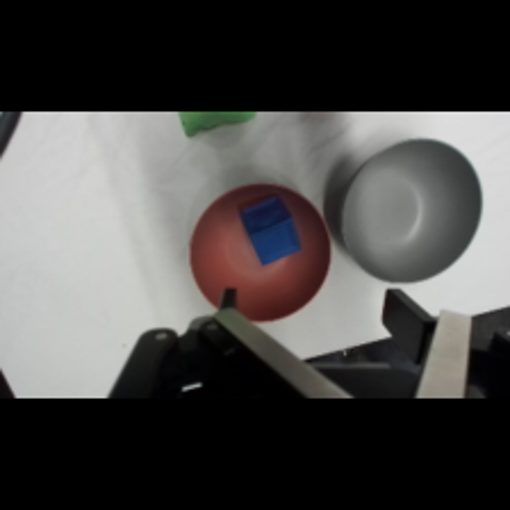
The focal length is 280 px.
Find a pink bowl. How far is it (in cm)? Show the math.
Position in the image: (224, 256)
Edges: (192, 252), (328, 252)
Apparent size = 328 - 192 = 136 px
Physical size ≈ 17.2 cm
Depth = focal length · physical size / apparent size = 280 · 17.2 / 136 = 35.4 cm
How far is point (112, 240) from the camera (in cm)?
37.9
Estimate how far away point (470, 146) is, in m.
0.375
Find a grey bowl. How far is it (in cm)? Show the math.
Position in the image: (413, 210)
Edges: (382, 153), (440, 269)
Apparent size = √((440 - 382)² + (269 - 153)²) = 130 px
Physical size ≈ 17.0 cm
Depth = focal length · physical size / apparent size = 280 · 17.0 / 130 = 36.6 cm
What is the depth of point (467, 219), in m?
0.348
